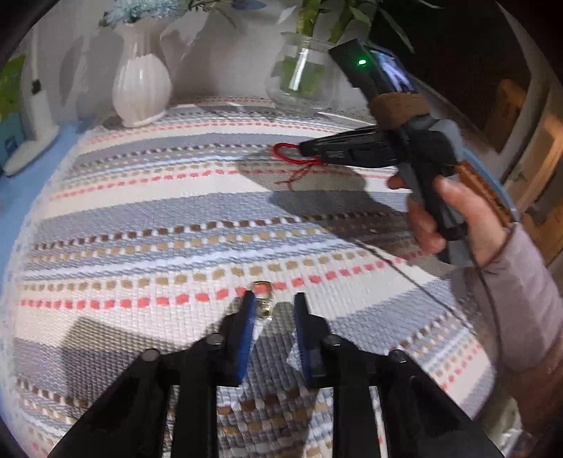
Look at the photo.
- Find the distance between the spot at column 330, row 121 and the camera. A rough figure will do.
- It's about 37cm away.
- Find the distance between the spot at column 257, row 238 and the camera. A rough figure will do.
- It's about 16cm away.
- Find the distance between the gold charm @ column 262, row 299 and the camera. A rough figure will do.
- It's about 13cm away.
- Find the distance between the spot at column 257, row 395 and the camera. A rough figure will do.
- It's about 10cm away.
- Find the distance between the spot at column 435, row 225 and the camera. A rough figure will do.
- It's about 16cm away.
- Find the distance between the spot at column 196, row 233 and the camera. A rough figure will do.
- It's about 15cm away.
